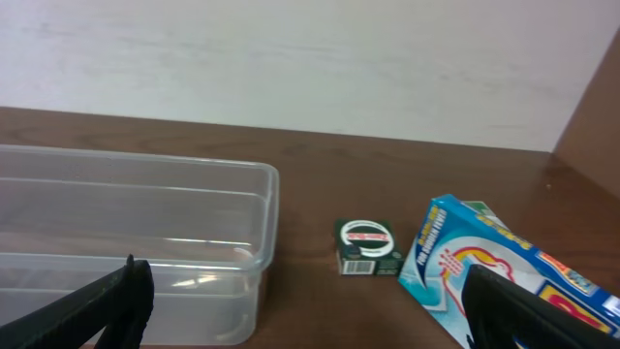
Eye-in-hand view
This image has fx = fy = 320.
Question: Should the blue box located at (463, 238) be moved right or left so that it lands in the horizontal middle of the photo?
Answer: left

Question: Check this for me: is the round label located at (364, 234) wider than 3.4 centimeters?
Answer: yes

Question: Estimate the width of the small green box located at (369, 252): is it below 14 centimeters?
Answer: yes

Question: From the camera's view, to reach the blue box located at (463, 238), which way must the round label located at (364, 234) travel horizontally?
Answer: right

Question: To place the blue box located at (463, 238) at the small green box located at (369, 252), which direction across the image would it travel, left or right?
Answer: left

